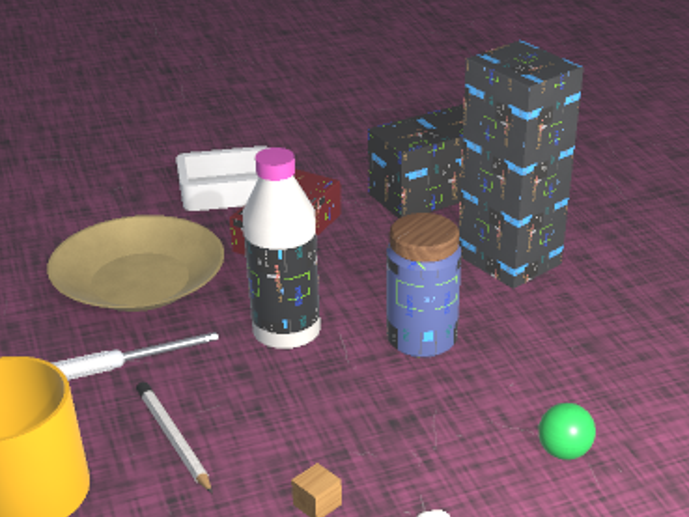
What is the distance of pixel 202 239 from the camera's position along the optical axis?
1061mm

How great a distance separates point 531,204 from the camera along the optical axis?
979mm

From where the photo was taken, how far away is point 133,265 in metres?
1.05

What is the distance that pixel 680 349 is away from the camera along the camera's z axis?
3.068 feet

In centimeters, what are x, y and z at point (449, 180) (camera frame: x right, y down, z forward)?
(10.5, -7.8, 112.7)

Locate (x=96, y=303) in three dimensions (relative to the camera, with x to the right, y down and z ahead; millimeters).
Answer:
(-209, 39, 978)

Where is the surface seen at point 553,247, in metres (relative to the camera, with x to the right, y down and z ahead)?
(0.193, -0.011, 1.030)

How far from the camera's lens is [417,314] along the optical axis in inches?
35.61

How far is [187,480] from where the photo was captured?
2.687 ft

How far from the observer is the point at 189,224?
107.5 centimetres

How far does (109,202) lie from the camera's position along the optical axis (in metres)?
1.16

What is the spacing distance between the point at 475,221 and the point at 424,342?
0.520 ft

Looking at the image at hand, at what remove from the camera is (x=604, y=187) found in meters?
1.18
